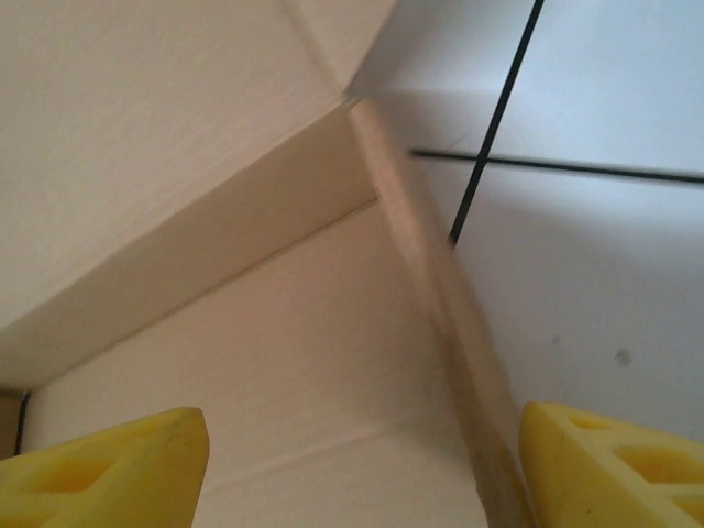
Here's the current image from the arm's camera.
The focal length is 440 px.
1. Looking at this photo, what's the depth of the spot at pixel (342,415)? I need it in cm. Number only.
16.3
2. From the camera's viewpoint, is the spot at pixel (284,497) closer in than the spot at pixel (617,261)? (yes/no)
no
3. How much more distant from the viewpoint is the spot at pixel (398,29) than the spot at pixel (319,375)? I need it in cm. Number only.
4.2
4. The spot at pixel (319,375) is how far from the spot at pixel (284,497)? I need it in cm. Number only.
4.7
5. For this image, determine the depth of the spot at pixel (587,484). I need it in cm. Number only.
6.7
6. What depth would a depth sensor at the camera report for the spot at pixel (617,91)? I need it in cm. Number only.
15.1
7. How far is it from the spot at pixel (617,261) over to the spot at pixel (342,415)? I need it in cm. Number only.
10.7
8. how far is the spot at pixel (617,91) from the spot at pixel (587,484) in real life
I need it in cm. Number only.
13.9
